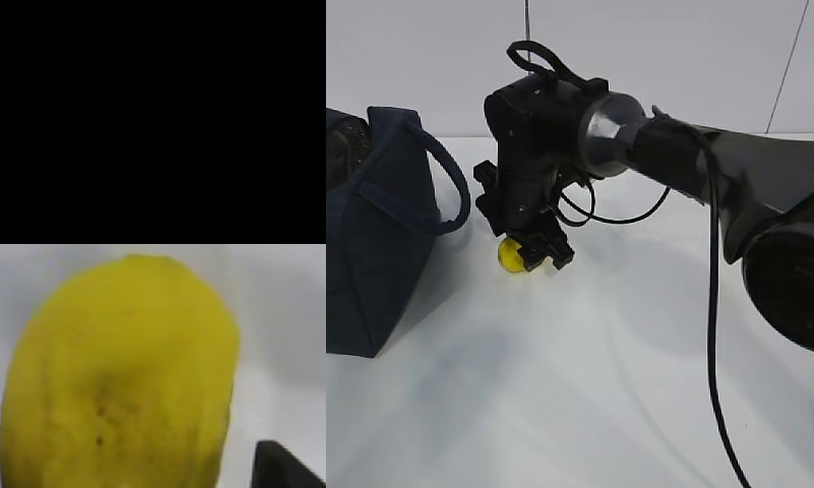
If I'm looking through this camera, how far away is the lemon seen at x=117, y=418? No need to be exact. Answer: around 0.10 m
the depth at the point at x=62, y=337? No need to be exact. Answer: around 0.10 m
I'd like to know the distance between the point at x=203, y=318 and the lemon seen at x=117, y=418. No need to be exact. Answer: around 0.02 m
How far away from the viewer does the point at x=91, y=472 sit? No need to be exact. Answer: around 0.10 m
